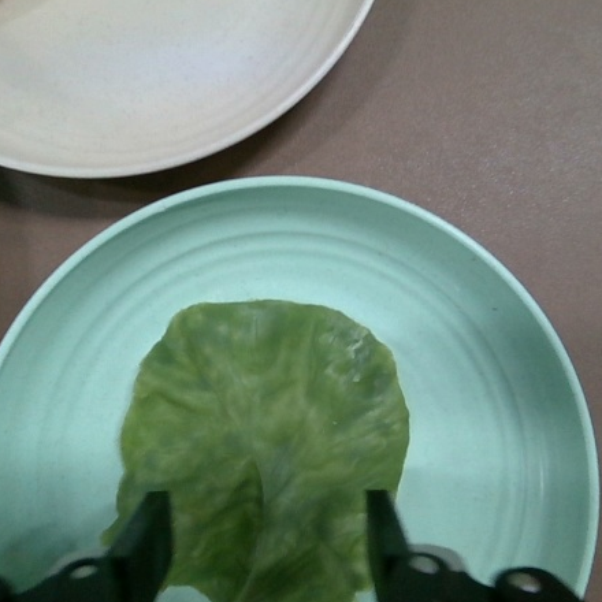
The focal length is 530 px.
Q1. Does reaching the plate at pixel (78, 82) mean moving the hand left or right? Answer in a sentence.
A1. To reach the plate at pixel (78, 82), the hand has to go left.

Q2. Compute the displacement from the fingertips to the wrinkled green lettuce leaf at pixel (267, 415) in the end-effector frame. (Unit: inches) Answer in a sentence.
A2. Getting the fingertips onto the wrinkled green lettuce leaf at pixel (267, 415) requires moving 0.0 in left, 1.1 in up and 0.4 in forward.

Q3. Point the gripper at the plate at pixel (78, 82): going by the camera picture, up or down? Answer in a sentence.
A3. The gripper, to aim squarely at the plate at pixel (78, 82), must move in the image up.

